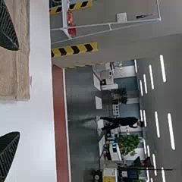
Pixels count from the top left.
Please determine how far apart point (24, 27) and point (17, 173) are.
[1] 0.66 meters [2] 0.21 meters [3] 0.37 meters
3
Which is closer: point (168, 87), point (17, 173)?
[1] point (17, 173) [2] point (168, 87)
1
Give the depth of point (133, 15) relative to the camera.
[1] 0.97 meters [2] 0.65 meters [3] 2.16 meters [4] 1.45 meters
3
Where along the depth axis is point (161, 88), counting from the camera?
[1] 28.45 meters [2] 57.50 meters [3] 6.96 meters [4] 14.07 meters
3
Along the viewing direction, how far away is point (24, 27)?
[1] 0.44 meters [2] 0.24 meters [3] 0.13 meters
1
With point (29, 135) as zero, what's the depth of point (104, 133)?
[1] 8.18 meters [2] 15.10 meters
1
